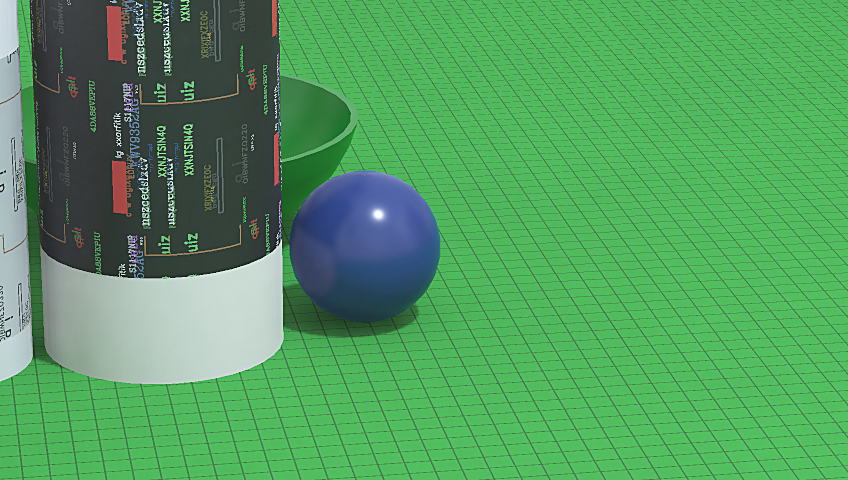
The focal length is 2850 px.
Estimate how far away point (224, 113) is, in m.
0.987
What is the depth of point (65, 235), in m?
1.006
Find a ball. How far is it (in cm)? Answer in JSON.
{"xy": [364, 246], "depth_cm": 103.6}
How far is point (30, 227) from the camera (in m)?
1.170
